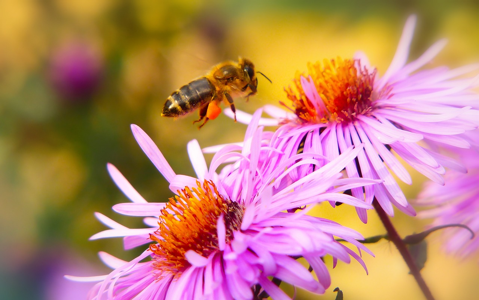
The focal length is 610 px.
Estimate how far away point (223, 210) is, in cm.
5.8
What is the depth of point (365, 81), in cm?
6.7
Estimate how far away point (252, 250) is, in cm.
5.1
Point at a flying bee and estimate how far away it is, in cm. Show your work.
Position in the image: (214, 90)
Endpoints: (161, 114), (258, 71)
Span in pixels = √((258 - 161)² + (114 - 71)²) = 106 px
True span ≈ 1.3 cm
Distance from the camera = focal length × true span / span in pixels = 610 × 1.3 / 106 = 7.5 cm
